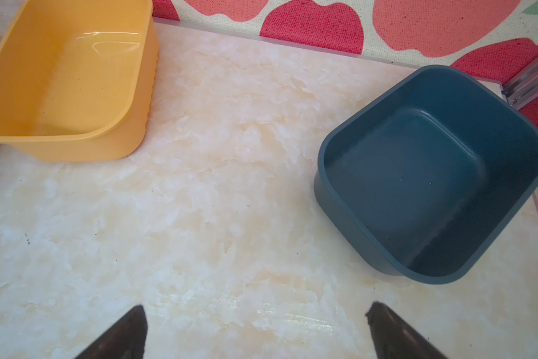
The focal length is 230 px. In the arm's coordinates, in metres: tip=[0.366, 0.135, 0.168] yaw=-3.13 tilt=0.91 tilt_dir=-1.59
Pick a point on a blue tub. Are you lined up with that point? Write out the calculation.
Blue tub: pixel (424, 175)
Going straight down, the gripper lands at: (249, 309)
Error right in the image ≈ 0.228 m
Error up in the image ≈ 0.146 m
Image right, in the arm's axes = (cos(yaw), sin(yaw)) = (cos(-3.13), sin(-3.13)) = (-1.000, -0.012)
Image up, in the arm's axes = (-sin(yaw), cos(yaw)) = (0.012, -1.000)
Move = error right × image right + error up × image up = 0.228 × (-1.000, -0.012) + 0.146 × (0.012, -1.000) = (-0.226, -0.149) m
Target = tip + move = (0.366, 0.135) + (-0.226, -0.149) = (0.140, -0.014) m
Length of the move = √((-0.226)² + (-0.149)²) = 0.271 m
Lined up (within 0.02 m)? 0.271 ≥ 0.02, so no
